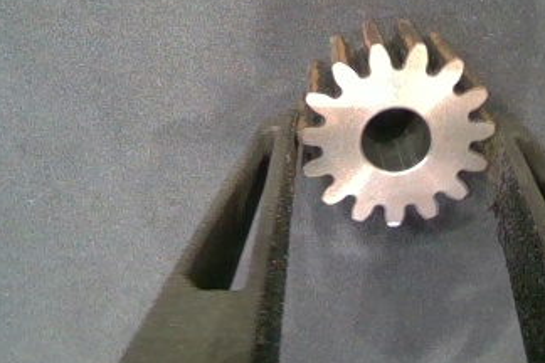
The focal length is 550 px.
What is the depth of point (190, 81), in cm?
13.3
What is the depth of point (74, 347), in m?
0.167
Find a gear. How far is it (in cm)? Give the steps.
Pixel: (424, 152)
Edges: (352, 67), (436, 193)
Apparent size = sqrt((436 - 352)^2 + (193 - 67)^2) = 151 px
Physical size: about 3.4 cm
Distance from the camera = focal length * physical size / apparent size = 550 * 3.4 / 151 = 12.4 cm
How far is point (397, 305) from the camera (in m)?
0.167
